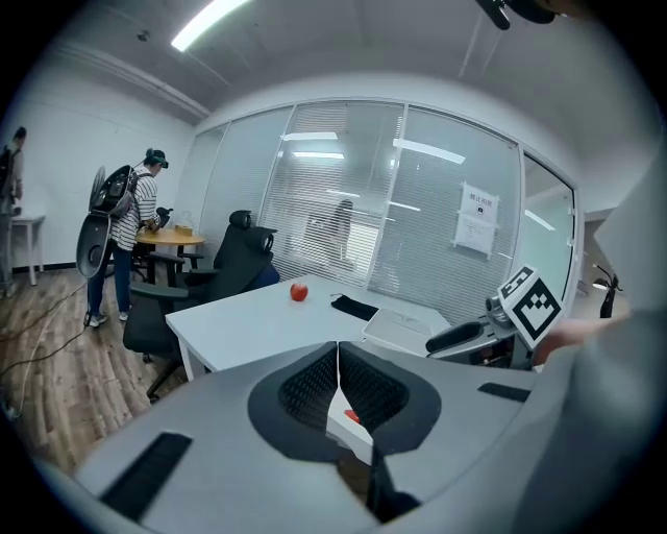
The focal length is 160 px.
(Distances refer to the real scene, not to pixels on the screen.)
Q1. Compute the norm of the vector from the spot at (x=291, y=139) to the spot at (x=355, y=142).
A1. About 0.607 m apart.

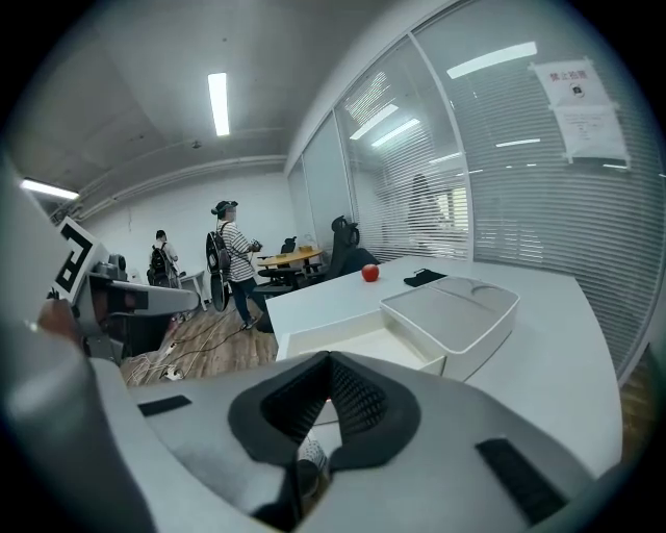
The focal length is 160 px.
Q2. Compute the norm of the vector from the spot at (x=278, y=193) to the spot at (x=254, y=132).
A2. About 1.218 m apart.

